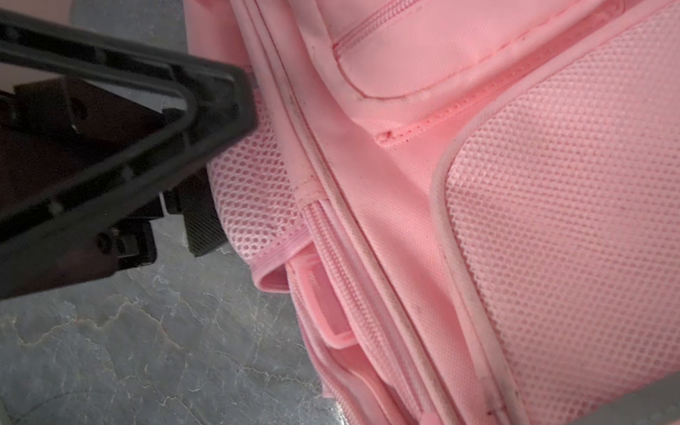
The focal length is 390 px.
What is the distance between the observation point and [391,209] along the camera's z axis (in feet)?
0.419

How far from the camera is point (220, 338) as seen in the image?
312 millimetres

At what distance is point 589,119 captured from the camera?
0.320 ft

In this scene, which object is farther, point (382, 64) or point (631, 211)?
point (382, 64)

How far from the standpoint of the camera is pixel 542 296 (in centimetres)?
9.7

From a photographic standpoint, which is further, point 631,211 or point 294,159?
point 294,159

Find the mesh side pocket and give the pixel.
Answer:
(248, 186)

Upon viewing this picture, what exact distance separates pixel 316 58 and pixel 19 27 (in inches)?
3.03

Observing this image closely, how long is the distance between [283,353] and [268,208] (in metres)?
0.157

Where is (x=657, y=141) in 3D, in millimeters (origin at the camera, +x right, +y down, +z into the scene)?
(82, -18, 88)

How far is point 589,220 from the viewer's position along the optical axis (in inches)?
3.64

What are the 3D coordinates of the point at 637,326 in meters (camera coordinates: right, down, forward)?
(0.074, 0.026, 0.083)

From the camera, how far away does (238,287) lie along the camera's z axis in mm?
312

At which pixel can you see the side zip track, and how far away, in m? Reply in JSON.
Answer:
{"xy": [344, 235], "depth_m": 0.129}

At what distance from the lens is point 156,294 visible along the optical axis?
36.1cm

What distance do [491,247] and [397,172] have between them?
0.146ft

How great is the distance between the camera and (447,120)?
129 millimetres

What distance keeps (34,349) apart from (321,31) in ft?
1.451

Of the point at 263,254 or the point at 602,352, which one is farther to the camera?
the point at 263,254
